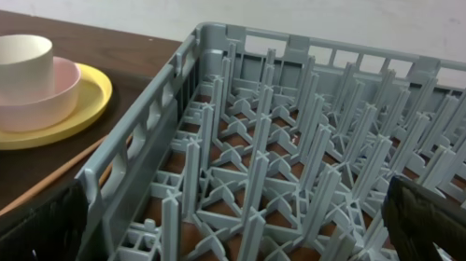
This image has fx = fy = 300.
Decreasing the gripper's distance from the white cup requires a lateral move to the left.
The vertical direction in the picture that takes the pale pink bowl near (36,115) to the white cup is up.
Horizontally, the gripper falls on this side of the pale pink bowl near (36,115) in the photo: right
